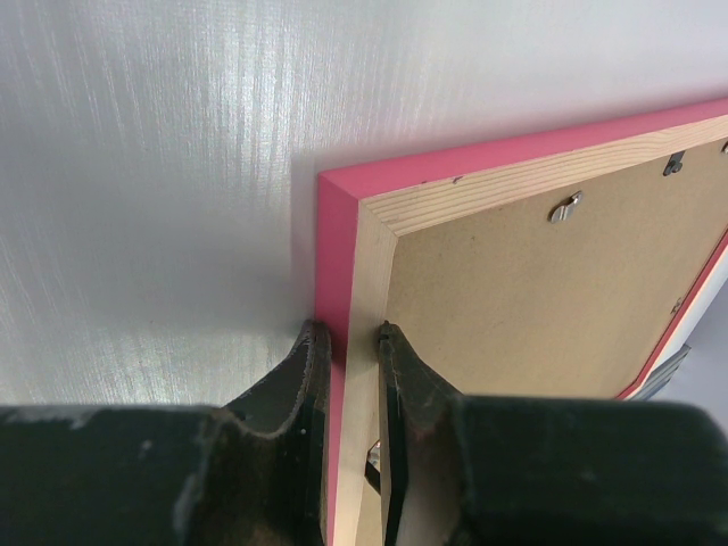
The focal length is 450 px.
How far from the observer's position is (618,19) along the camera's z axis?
6.73 inches

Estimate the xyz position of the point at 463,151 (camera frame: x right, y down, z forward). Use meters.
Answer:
(0.032, -0.041, 0.147)

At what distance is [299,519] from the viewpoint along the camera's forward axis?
0.070m

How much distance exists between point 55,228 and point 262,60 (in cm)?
5.7

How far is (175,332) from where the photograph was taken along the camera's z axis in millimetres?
121

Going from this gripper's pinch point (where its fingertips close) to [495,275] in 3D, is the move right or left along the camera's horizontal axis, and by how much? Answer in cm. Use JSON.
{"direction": "right", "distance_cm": 5.8}

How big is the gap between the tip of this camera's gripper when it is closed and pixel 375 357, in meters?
0.012

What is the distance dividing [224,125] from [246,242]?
3.2 centimetres

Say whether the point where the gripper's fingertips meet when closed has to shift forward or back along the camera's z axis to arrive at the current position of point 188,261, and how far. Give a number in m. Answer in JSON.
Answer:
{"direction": "back", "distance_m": 0.036}

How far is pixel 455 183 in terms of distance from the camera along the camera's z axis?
0.424 feet

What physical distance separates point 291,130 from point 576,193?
0.447ft

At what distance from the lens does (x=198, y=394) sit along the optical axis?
0.448ft

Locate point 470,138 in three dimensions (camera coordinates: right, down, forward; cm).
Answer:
(3.6, -4.7, 15.4)

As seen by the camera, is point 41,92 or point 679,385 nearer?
point 41,92

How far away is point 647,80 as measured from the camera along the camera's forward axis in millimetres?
208

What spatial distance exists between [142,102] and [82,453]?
7.9 centimetres

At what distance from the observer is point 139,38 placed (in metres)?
0.084

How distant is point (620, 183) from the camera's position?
0.216m

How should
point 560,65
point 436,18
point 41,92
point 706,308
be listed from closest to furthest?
point 41,92 < point 436,18 < point 560,65 < point 706,308

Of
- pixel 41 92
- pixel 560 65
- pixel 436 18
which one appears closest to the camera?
pixel 41 92

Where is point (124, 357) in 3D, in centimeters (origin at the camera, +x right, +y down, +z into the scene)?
(-6.2, 2.1, 11.5)

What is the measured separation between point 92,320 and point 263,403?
0.055m

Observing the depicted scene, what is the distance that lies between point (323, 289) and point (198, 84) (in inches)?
2.67

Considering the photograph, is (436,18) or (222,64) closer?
(222,64)

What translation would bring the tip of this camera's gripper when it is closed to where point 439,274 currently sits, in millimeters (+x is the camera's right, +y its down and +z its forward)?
(30, -19, 12)

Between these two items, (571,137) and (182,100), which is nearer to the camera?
(182,100)

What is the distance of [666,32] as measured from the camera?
19.6 centimetres
